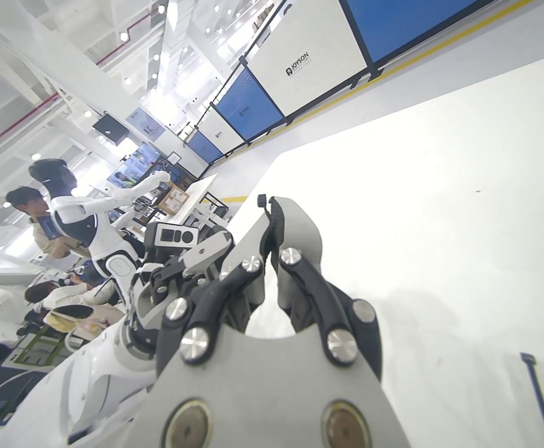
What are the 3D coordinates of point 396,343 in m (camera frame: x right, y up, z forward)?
(0.110, -0.129, 0.185)

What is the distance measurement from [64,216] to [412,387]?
1381mm

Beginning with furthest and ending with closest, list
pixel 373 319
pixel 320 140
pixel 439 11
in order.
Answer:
pixel 439 11 > pixel 320 140 > pixel 373 319

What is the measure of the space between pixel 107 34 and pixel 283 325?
519.3 cm

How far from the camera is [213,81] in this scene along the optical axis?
4.67 m

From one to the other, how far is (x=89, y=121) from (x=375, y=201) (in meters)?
5.09

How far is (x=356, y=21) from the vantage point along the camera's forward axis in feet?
6.06

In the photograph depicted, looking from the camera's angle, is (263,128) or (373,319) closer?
(373,319)

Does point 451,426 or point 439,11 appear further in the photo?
point 439,11

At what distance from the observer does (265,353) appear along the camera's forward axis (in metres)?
0.06

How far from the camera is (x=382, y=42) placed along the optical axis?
1.89 meters

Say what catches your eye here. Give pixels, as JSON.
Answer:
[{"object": "dark strip", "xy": [531, 377]}, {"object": "zip tie", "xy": [263, 200]}]

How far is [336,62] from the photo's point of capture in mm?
2183

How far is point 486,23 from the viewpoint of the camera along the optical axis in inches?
56.59

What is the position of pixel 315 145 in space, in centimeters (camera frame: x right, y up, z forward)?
(9.3, 19.3, 55.7)

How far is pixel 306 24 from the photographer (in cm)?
201.6

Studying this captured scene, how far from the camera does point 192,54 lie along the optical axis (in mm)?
4340

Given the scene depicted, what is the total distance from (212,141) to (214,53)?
1.97 metres
